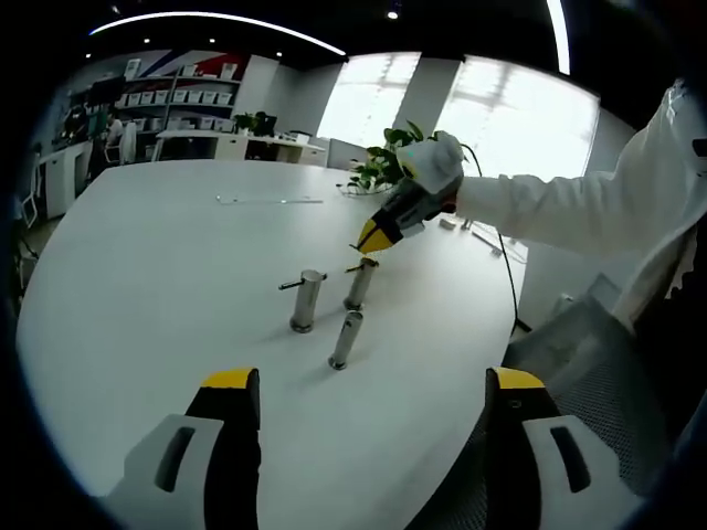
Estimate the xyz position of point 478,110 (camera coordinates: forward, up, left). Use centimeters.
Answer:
(199.8, 180.5, -124.0)

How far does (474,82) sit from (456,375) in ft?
10.18

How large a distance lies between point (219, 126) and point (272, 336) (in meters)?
5.23

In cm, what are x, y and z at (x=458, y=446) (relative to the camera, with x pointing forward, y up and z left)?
(16.0, -16.4, -8.3)

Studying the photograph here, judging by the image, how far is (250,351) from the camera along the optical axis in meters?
0.18

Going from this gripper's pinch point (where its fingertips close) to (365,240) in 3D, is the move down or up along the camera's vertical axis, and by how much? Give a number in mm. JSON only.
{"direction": "up", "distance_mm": 101}

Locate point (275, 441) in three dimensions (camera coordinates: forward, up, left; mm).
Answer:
(126, -124, 68)

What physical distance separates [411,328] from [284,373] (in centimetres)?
17.3

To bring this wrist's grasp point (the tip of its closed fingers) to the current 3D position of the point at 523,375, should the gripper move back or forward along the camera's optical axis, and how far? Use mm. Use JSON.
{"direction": "back", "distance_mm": 29}

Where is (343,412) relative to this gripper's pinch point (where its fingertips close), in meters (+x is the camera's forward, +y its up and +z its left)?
(0.053, -0.060, 0.026)

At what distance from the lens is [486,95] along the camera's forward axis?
1.88m

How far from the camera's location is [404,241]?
57.5 cm

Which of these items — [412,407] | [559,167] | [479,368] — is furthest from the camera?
[559,167]

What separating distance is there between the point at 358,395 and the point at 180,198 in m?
0.54

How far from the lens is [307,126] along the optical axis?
3952 millimetres

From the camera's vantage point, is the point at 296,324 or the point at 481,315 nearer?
the point at 296,324

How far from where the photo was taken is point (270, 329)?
0.709ft

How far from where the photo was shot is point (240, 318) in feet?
0.69

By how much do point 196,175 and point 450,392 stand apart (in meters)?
0.83

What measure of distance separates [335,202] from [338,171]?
0.72m

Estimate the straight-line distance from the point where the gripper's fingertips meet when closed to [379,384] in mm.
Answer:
104

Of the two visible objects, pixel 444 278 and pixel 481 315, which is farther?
pixel 444 278

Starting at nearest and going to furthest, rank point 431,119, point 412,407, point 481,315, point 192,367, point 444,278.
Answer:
point 192,367, point 412,407, point 481,315, point 444,278, point 431,119

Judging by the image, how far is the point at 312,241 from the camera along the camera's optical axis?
0.41 m

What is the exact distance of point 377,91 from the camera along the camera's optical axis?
2.88 metres

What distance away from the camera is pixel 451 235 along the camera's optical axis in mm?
818

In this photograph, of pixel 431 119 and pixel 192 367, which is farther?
pixel 431 119
